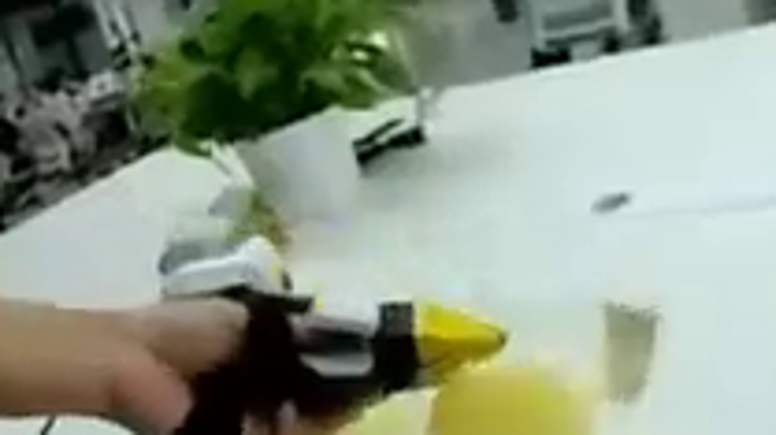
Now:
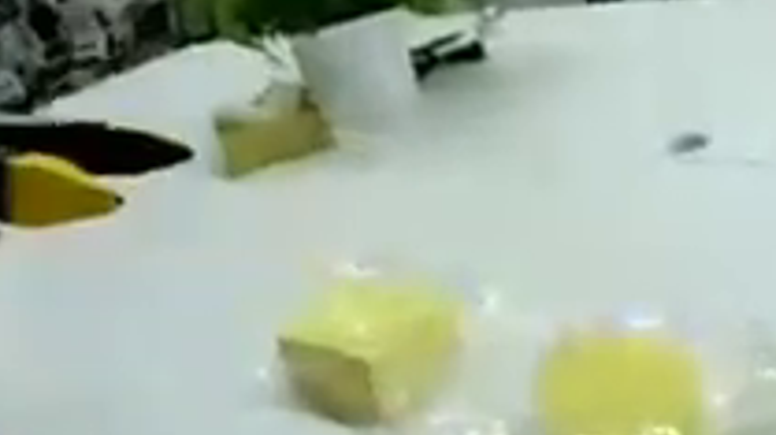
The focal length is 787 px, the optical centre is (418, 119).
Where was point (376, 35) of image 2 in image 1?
[316, 135]
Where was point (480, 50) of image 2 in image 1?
[420, 133]
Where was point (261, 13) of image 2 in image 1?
[206, 126]
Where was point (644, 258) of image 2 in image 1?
[576, 317]
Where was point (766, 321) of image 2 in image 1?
[687, 361]
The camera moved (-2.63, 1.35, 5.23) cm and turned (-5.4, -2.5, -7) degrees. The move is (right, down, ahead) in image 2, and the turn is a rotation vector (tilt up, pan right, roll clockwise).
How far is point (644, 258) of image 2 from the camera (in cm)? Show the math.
Match in image 1: (576, 317)
Lens distortion: too large to triangulate
Depth by eye ~ 49.6 cm
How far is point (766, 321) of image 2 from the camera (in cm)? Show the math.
Match in image 1: (687, 361)
Lens distortion: too large to triangulate
Depth by eye ~ 39.3 cm
